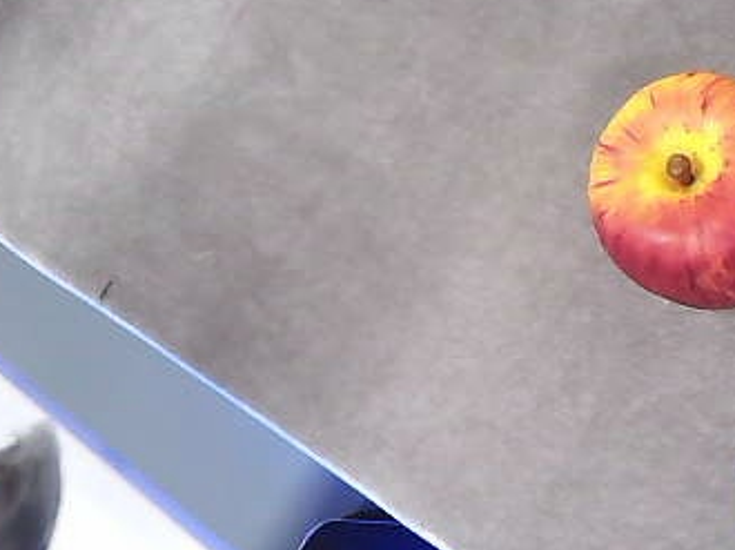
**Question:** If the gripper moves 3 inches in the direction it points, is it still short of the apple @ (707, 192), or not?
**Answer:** Yep.

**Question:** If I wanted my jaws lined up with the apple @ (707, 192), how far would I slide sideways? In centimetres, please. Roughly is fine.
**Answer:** Right: 9 centimetres.

